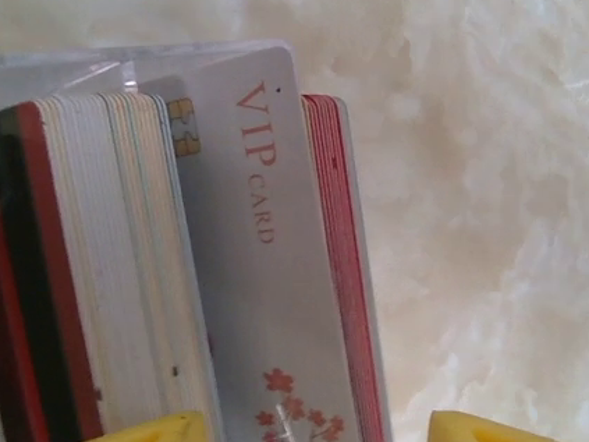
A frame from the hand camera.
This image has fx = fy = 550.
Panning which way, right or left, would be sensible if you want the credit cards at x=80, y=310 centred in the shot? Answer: Left.
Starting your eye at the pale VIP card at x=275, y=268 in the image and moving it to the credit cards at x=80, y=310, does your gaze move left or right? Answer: Left.
